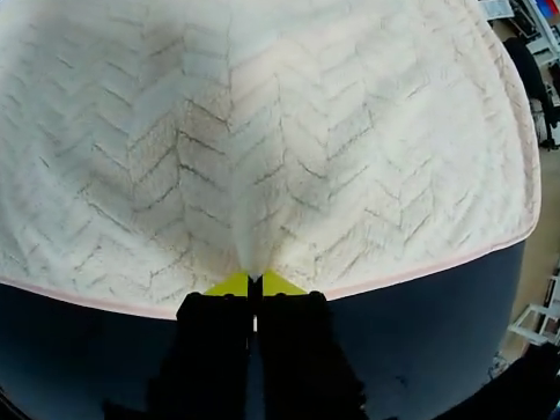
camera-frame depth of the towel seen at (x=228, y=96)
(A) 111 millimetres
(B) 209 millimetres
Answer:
(A) 111 millimetres
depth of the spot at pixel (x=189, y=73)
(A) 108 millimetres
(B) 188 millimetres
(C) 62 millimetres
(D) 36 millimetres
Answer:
(A) 108 millimetres
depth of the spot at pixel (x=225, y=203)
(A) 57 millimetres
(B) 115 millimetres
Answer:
(B) 115 millimetres
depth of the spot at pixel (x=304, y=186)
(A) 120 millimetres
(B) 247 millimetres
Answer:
(A) 120 millimetres
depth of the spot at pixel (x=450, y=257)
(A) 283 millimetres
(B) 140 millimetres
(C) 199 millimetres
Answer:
(B) 140 millimetres
